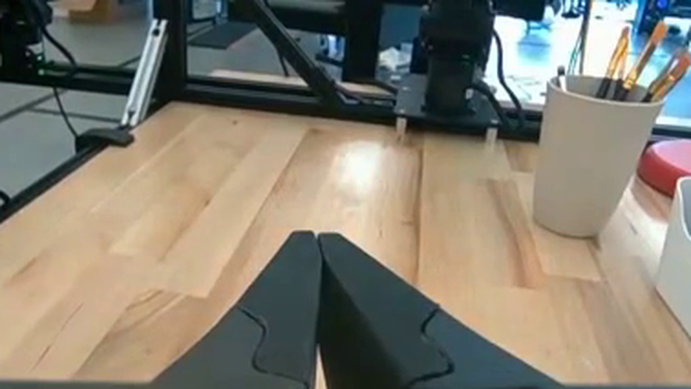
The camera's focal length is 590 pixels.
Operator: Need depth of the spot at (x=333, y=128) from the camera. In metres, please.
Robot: about 0.732 metres
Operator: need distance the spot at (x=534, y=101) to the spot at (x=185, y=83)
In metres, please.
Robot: about 0.477 metres
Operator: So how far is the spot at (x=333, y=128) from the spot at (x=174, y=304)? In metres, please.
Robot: about 0.392 metres
